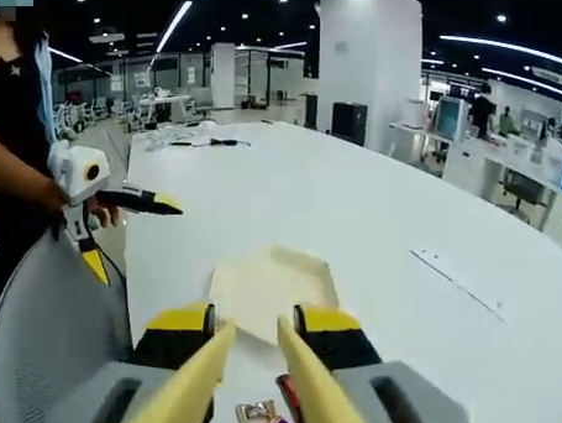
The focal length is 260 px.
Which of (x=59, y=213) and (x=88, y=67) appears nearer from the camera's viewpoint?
(x=59, y=213)

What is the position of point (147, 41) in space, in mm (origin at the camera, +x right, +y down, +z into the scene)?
(-3184, -4125, 4717)

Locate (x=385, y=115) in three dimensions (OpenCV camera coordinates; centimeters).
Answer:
(128.5, -111.8, 279.6)

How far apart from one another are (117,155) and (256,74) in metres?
5.103

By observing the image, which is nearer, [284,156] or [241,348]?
[241,348]

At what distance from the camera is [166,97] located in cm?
499.7

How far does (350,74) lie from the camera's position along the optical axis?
2.820m

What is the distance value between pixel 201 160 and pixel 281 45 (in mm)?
5445

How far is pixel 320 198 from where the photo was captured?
0.775 metres

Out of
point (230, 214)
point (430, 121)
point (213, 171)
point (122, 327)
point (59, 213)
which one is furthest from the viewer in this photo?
point (430, 121)

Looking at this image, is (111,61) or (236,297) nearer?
(236,297)

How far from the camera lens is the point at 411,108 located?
2.360 meters

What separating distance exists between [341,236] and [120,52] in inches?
271.39

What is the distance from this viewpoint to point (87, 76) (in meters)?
4.442

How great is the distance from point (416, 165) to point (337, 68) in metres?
1.569

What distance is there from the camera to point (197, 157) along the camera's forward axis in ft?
3.533

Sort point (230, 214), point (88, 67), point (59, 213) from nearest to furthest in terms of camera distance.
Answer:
point (59, 213) → point (230, 214) → point (88, 67)

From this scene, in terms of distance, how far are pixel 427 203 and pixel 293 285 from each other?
1.981 ft

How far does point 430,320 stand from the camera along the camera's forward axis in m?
0.371

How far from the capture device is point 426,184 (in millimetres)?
941

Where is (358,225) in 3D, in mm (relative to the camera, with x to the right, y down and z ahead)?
(200, 38, 648)

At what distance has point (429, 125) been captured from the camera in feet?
7.611

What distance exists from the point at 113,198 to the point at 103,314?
191mm
